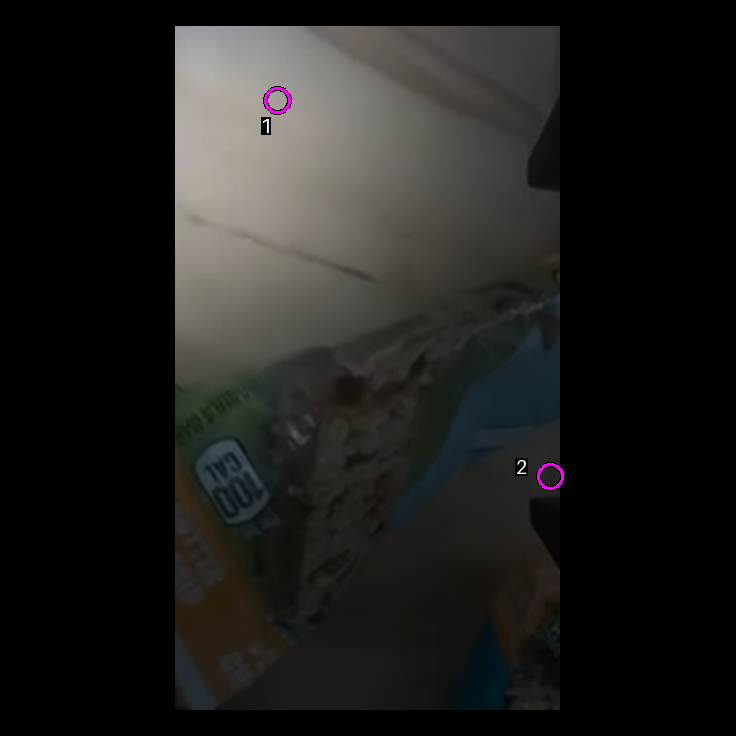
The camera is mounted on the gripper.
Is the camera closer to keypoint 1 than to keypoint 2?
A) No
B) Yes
B) Yes
